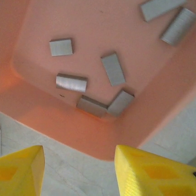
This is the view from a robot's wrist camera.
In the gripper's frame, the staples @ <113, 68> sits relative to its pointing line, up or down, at 22 mm up.
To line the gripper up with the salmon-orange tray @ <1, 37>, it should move 55 mm to the left and 48 mm up.
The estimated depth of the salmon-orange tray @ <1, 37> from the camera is 127 mm.
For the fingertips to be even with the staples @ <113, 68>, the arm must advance 69 mm.
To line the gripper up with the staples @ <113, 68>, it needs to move 29 mm to the right.
